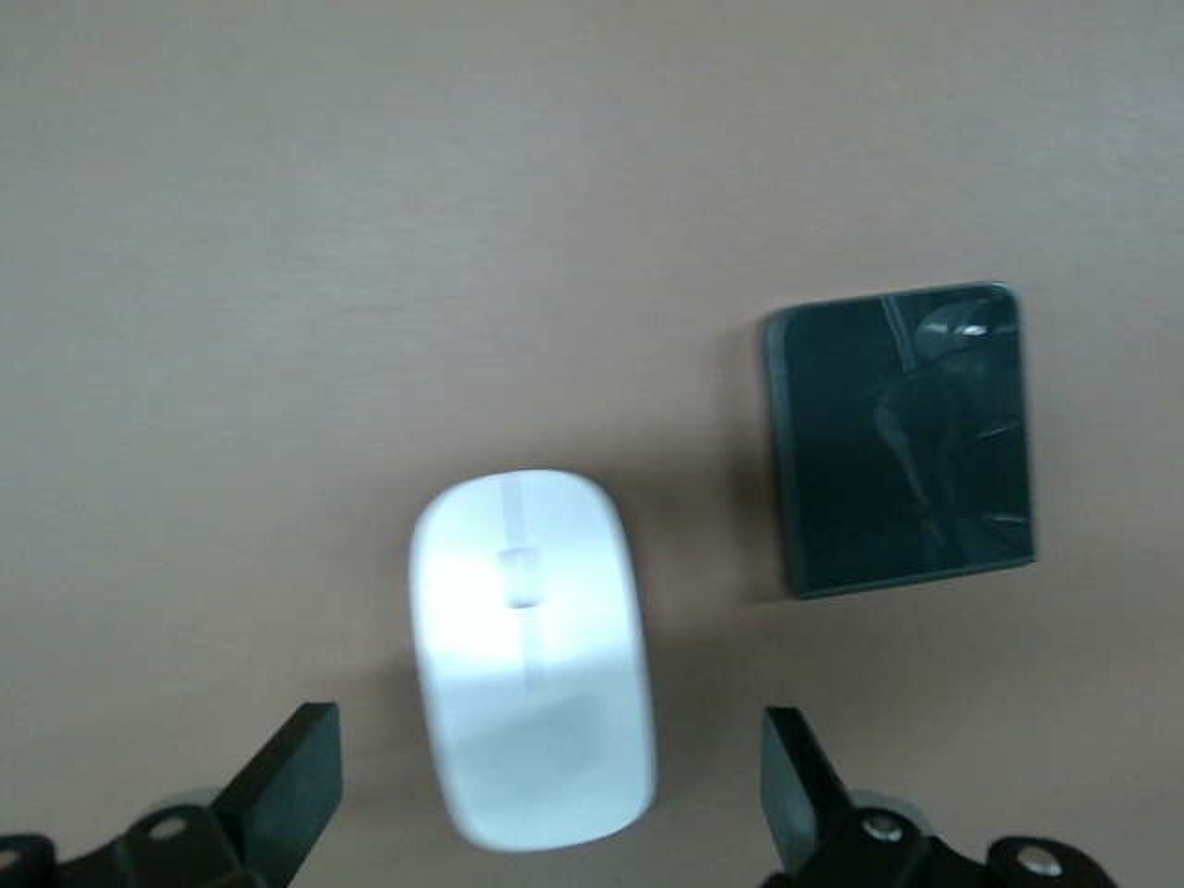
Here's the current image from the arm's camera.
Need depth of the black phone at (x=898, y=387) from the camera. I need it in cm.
20.9 cm

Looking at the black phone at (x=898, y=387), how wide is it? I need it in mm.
77 mm

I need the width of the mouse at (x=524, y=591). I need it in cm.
6.3 cm

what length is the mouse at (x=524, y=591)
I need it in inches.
4.5 in

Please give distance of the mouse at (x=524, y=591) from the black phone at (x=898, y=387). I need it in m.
0.123 m

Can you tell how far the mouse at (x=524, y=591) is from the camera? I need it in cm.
20.0 cm

